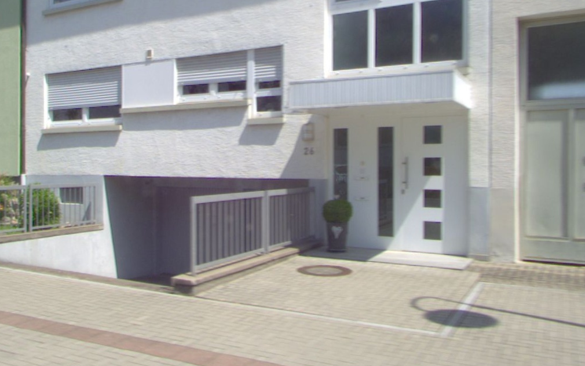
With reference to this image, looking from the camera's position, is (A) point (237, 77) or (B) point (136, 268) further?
(B) point (136, 268)

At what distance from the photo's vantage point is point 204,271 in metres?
13.4

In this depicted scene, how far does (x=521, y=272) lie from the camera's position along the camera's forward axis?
830cm

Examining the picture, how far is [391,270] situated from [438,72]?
2628 mm

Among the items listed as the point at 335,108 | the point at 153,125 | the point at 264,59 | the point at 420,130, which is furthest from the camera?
the point at 153,125

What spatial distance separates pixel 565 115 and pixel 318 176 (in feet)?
12.4

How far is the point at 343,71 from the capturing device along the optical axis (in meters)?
9.90

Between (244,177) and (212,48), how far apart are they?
8.22 ft

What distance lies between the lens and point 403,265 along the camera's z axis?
332 inches

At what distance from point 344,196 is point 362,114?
5.22 feet

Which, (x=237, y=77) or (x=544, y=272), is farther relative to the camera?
(x=237, y=77)

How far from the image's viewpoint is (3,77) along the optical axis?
1342 centimetres

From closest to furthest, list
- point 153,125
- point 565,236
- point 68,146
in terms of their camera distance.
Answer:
point 565,236 → point 153,125 → point 68,146

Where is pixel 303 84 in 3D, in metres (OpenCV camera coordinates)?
(0.18, -1.67, 10.09)

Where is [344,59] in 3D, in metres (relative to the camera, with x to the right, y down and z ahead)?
(0.94, -2.21, 10.75)

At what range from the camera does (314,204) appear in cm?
996

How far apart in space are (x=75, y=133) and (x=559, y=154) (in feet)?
31.3

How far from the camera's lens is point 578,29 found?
28.6 feet

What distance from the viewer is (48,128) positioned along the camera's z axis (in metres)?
13.0

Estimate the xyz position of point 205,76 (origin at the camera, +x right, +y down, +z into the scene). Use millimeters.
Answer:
(-1720, -2034, 11052)

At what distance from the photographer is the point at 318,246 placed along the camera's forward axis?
31.9ft

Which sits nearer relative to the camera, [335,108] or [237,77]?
[335,108]

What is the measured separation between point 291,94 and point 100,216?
594 cm
